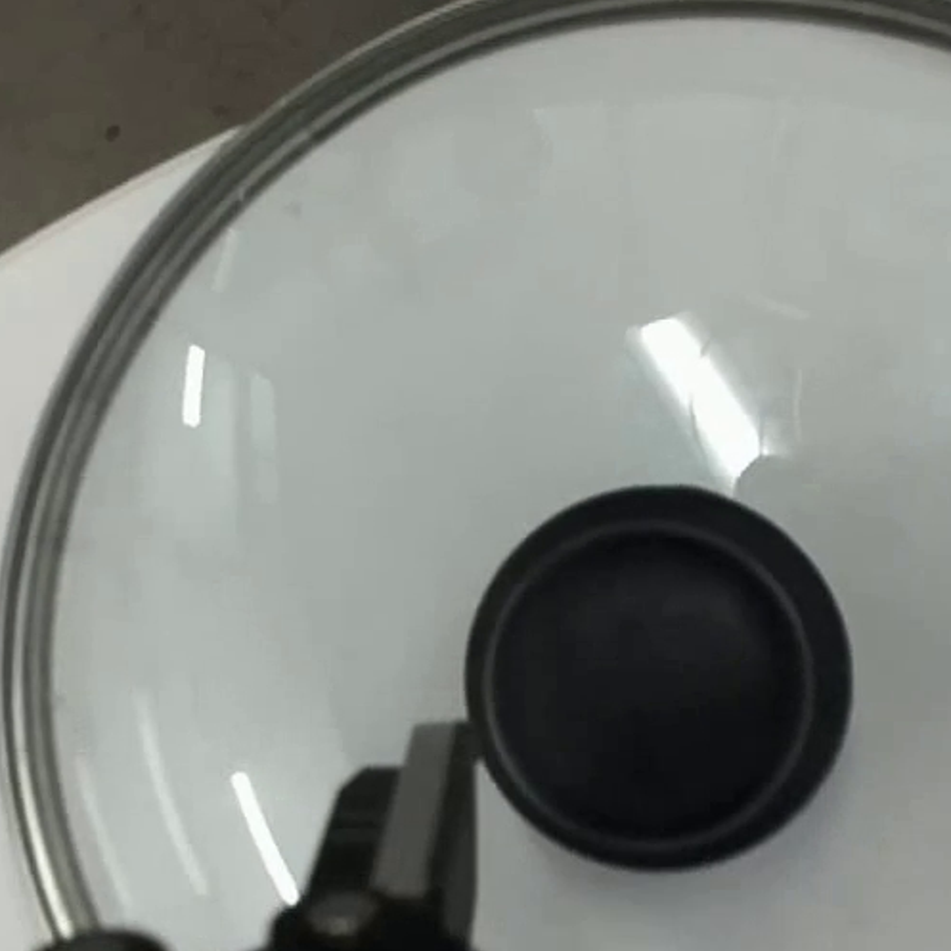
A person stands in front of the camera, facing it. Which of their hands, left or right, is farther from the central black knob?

right

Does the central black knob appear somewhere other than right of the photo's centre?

no

